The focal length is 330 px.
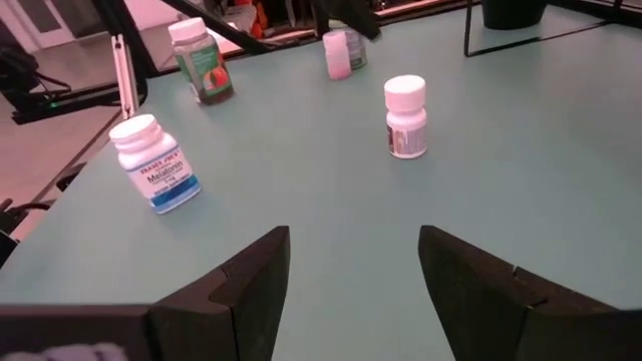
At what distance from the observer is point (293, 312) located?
0.668 feet

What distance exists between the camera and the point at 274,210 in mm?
283

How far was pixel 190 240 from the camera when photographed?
0.272m

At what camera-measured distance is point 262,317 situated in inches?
2.93

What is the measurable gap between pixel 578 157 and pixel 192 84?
1.570 ft

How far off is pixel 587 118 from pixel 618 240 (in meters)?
0.148

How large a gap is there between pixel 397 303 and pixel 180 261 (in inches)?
6.70

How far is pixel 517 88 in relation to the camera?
1.177 ft

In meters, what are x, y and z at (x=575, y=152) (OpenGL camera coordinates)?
(0.207, 0.024, -0.262)

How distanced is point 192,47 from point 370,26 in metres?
0.324

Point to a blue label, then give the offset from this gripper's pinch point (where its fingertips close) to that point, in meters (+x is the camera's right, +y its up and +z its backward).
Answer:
(154, 164), offset (-0.158, 0.034, -0.175)

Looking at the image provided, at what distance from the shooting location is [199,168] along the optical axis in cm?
36.0

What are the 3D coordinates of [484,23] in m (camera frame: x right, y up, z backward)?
(0.265, 0.261, -0.527)

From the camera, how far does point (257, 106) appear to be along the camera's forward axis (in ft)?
1.508

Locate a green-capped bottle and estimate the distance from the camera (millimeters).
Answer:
(203, 62), 464 millimeters

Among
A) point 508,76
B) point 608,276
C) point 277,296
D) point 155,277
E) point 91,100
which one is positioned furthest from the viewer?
point 91,100

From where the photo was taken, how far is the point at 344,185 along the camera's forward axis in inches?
11.38

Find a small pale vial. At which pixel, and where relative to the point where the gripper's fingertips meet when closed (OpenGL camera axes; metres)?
(336,54), offset (0.009, 0.199, -0.350)

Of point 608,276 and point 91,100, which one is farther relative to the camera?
point 91,100

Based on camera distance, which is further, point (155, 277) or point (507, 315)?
point (155, 277)
